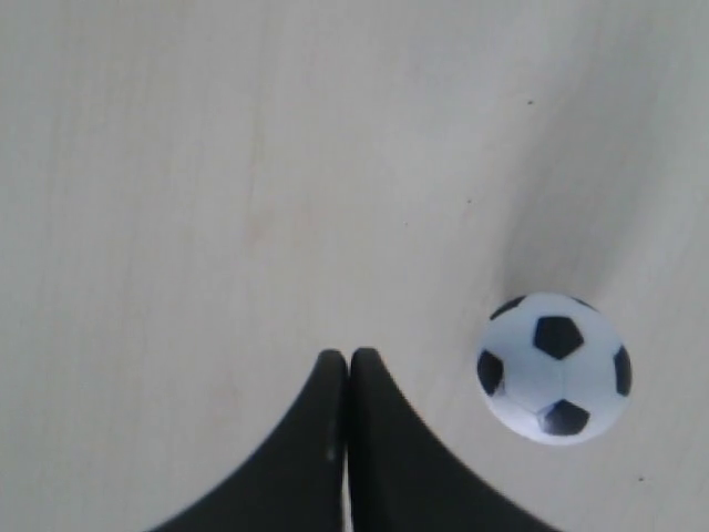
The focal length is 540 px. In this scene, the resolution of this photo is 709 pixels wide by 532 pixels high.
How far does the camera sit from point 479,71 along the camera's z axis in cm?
14.0

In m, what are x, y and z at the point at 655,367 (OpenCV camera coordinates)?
(0.084, 0.034, 0.153)

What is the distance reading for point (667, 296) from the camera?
14.8cm

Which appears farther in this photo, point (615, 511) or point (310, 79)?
point (615, 511)

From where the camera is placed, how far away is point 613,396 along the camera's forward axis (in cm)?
11.7

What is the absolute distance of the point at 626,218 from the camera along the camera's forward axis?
145 mm

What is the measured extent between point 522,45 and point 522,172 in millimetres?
31

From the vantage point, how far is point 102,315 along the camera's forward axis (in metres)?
0.16

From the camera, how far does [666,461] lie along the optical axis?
159mm

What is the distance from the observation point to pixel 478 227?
0.15 meters

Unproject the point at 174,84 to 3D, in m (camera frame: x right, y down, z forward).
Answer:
(-0.047, -0.042, 0.146)

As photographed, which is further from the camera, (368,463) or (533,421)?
(533,421)

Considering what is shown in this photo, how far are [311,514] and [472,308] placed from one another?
10.0 centimetres

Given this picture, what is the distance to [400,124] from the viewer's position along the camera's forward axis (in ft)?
0.47

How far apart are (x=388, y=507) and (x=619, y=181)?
0.11 meters

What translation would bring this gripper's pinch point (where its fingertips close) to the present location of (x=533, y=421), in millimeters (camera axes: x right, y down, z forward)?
(40, 7, 1)

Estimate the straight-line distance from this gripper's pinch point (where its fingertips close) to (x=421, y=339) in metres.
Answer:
0.04

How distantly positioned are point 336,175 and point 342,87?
0.91 inches

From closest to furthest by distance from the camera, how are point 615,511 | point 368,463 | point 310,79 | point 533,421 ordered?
1. point 368,463
2. point 533,421
3. point 310,79
4. point 615,511

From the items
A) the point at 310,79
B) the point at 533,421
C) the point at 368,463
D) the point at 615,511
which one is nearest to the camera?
the point at 368,463

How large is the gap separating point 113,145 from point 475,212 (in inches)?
3.96

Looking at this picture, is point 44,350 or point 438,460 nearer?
point 438,460

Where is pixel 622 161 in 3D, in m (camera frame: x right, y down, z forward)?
(0.069, -0.021, 0.142)

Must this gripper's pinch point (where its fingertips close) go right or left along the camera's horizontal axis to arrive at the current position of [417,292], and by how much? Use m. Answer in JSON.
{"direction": "right", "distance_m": 0.019}

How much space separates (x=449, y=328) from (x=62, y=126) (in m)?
0.12

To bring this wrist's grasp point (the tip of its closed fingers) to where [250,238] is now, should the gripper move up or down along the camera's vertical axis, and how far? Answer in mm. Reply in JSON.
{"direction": "up", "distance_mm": 33}

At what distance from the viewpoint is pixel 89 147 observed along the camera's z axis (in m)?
0.15
